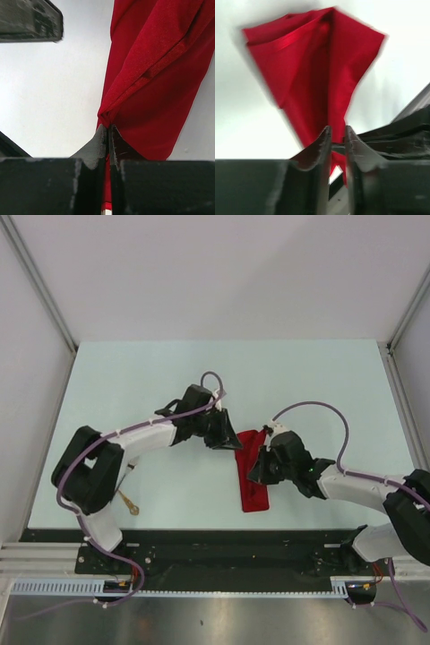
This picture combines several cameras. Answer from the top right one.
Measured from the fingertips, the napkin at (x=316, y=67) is 78 millimetres away.
